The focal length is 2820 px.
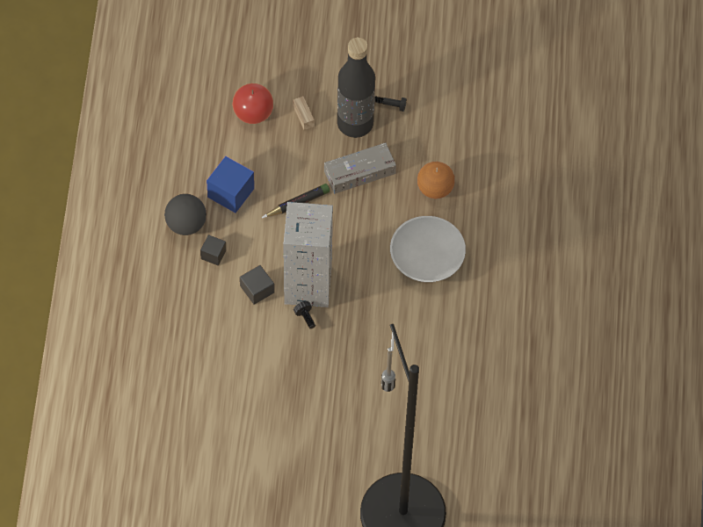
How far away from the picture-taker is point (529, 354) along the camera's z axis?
442.5 cm

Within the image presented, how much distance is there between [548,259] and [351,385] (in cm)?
38.8

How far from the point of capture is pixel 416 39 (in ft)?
15.422

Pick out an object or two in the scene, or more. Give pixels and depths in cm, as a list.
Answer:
- bolt (305,313): 443.2 cm
- marker (300,199): 453.4 cm

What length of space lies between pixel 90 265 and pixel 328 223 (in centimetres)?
42.8

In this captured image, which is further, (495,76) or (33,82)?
(33,82)

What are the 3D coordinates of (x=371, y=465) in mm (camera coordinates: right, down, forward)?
(30, 311, 4330)

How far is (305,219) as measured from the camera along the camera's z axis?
4306 millimetres

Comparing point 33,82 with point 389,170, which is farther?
point 33,82

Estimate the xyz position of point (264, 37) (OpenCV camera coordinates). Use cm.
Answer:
(-14.5, -37.7, 469.8)

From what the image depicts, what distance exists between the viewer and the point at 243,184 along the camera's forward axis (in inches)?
177.16

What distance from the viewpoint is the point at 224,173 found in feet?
14.795

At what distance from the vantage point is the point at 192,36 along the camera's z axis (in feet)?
15.408

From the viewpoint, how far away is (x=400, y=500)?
13.904ft

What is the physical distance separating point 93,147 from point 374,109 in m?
0.464

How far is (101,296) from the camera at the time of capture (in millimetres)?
4462

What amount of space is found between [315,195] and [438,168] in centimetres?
20.3

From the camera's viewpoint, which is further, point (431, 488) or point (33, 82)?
point (33, 82)
